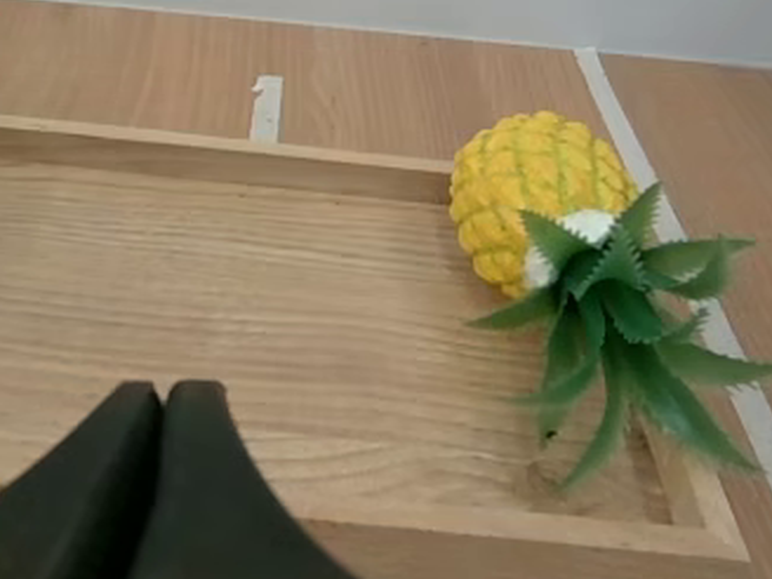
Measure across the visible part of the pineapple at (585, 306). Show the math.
Actual size: about 6.2 cm
Endpoints: (507, 329), (727, 265)
Apparent size = sqrt((727 - 507)^2 + (329 - 265)^2) = 229 px
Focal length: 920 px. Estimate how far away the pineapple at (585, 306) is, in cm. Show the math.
Distance = focal length * actual size / apparent size = 920 * 6.2 / 229 = 24.9 cm
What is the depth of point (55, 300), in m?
0.293
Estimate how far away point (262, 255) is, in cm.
31.9
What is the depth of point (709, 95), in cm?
45.5
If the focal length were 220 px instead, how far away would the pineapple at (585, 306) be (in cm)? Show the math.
Distance = focal length * actual size / apparent size = 220 * 6.2 / 229 = 6.0 cm
